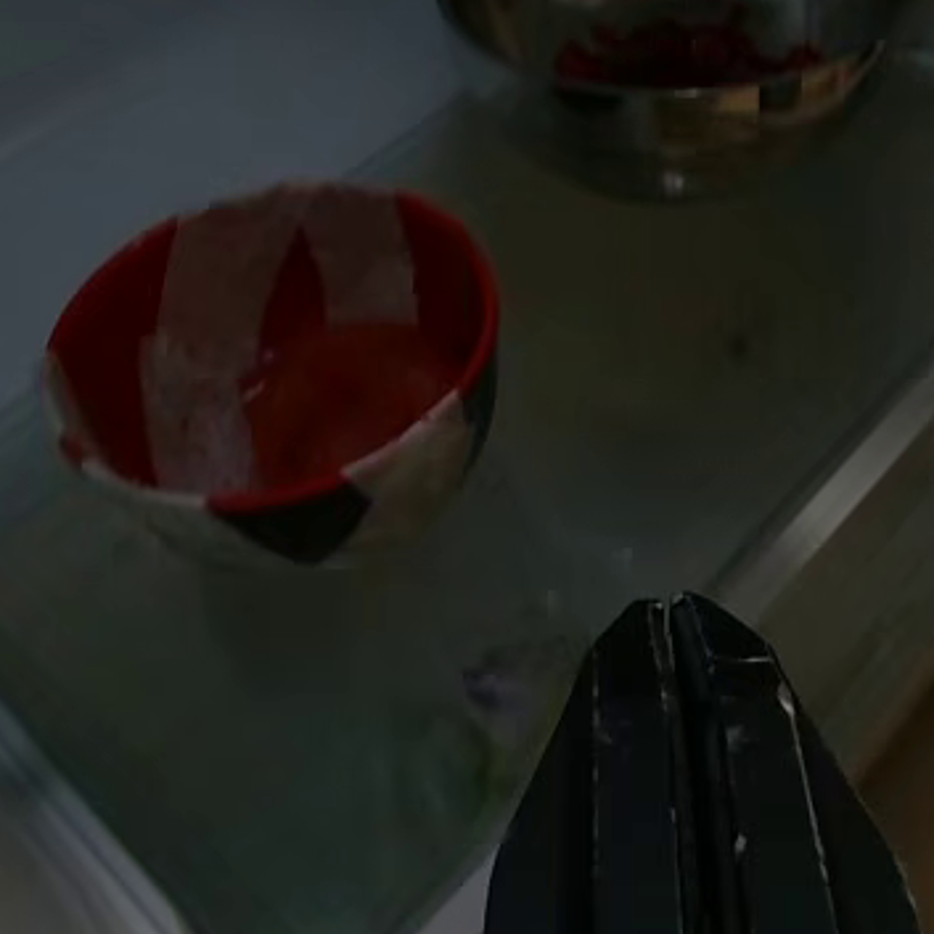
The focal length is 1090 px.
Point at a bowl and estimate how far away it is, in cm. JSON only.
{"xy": [268, 371], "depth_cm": 31.4}
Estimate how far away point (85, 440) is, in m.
0.25
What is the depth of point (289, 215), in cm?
29.8
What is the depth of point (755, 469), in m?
0.33
